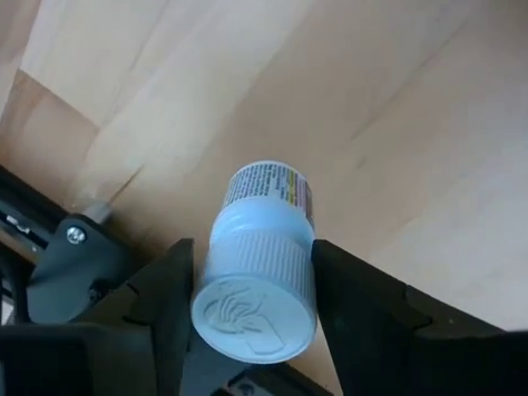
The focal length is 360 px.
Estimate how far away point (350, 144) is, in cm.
15.5
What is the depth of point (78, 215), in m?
0.18
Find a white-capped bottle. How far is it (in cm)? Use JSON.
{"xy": [258, 263], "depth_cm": 9.0}
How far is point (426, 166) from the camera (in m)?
0.15
